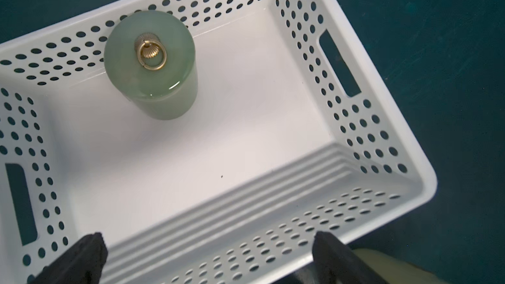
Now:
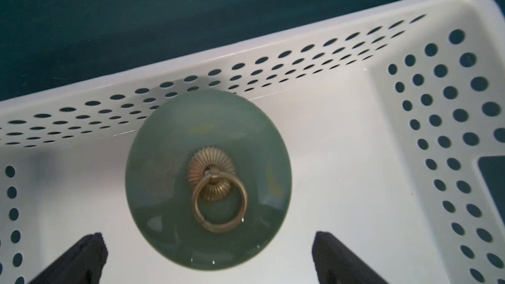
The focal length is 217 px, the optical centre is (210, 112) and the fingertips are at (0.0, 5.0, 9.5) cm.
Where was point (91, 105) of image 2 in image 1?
[80, 36]
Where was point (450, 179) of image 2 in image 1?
[313, 59]
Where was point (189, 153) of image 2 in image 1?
[135, 38]
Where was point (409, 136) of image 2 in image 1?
[293, 44]
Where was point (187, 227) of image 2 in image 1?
[137, 72]
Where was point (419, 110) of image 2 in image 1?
[292, 23]
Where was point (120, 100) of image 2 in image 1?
[97, 33]
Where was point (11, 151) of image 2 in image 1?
[29, 85]
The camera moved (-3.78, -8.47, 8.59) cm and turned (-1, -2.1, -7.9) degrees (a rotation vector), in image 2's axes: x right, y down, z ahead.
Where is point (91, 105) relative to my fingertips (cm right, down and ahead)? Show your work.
In image 1: (80, 36)
Lens distortion: small, but non-square pixels can throw off triangulation
Depth ≈ 13.0 cm
Right of the camera = (x - centre x) · depth / focal length = (91 - 210) · 13.0 / 217 = -7.1 cm
Down from the camera = (y - centre y) · depth / focal length = (105 - 112) · 13.0 / 217 = -0.4 cm
From the fingertips = (right, down, depth) - fingertips = (-7.1, -0.4, 13.0) - (0.0, 5.0, 9.5) = (-7.1, -5.4, 3.5) cm
Would closing now pinch that exact spot? no
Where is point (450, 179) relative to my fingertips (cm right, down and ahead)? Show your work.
In image 1: (313, 59)
Lens distortion: small
With the camera's turn undone = (313, 59) rotated by (1, 2.1, 7.9) degrees = (330, 70)
Disparity in x = 330 - 450 = -120 px
Pixels from centre = 330 - 210 = 120 px
Depth = (focal length · move right - pixels from centre · move ahead) / disparity = (217 · (-3.78) - 120 · 8.59) / (-120) = (-820.26 - 1030.8) / (-120) = -1851.06 / (-120) = 15.4 cm
Right of the camera ≈ 17.1 cm
Down from the camera ≈ 4.4 cm
From the fingertips = (right, down, depth) - fingertips = (17.1, 4.4, 15.4) - (0.0, 5.0, 9.5) = (17.1, -0.6, 5.9) cm
Would closing now pinch that exact spot? no
